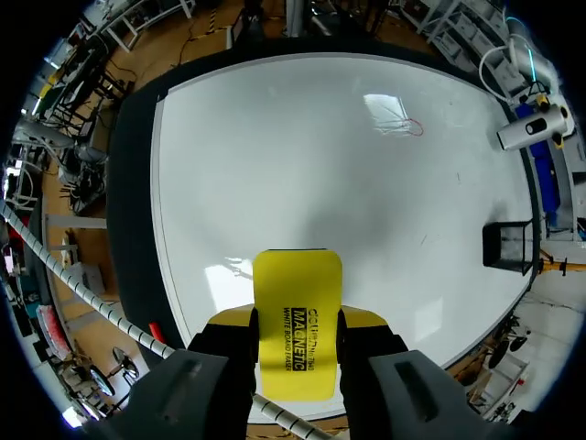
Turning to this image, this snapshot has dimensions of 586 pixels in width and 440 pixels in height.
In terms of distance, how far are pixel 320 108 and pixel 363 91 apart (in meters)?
0.078

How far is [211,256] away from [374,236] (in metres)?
0.191

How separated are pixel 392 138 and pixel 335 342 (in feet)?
0.806

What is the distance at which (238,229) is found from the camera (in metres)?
0.210

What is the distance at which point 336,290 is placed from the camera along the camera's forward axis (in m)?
0.096

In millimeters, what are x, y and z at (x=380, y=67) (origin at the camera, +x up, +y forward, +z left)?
(267, 224, -140)

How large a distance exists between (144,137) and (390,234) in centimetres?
38.4

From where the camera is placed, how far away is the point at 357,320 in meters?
0.083

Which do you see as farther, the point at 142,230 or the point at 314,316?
the point at 142,230

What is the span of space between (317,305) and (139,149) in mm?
323

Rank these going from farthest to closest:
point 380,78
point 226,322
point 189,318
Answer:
1. point 380,78
2. point 189,318
3. point 226,322

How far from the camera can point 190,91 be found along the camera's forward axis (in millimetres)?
214

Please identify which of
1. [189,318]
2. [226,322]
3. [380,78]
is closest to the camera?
[226,322]

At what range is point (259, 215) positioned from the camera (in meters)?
0.211

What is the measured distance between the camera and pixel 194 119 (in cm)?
21.2

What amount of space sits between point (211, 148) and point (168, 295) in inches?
7.91

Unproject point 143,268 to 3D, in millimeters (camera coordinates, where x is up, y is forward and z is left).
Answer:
(-62, 205, 220)

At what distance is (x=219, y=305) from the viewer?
0.673 feet

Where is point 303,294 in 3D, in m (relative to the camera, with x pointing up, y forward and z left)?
(-0.036, 0.095, -0.003)

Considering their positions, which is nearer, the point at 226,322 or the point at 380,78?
the point at 226,322

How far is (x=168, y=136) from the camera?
21.0 centimetres

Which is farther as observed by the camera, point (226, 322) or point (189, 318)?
point (189, 318)

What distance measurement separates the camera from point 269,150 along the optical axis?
0.214 m
